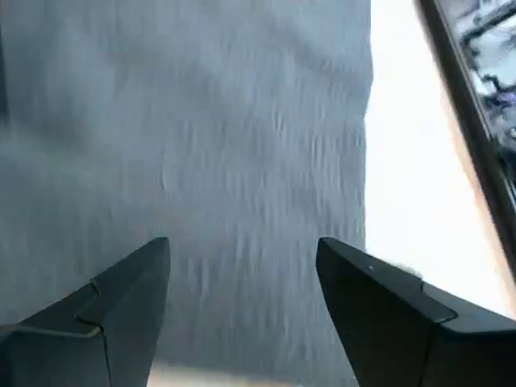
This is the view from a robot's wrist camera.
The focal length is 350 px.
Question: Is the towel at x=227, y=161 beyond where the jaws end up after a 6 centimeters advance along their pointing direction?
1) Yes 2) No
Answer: 1

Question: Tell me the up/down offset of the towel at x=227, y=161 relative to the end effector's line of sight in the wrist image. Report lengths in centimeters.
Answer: 0.4 centimeters up

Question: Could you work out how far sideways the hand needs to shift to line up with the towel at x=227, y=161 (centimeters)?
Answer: 0.4 centimeters left

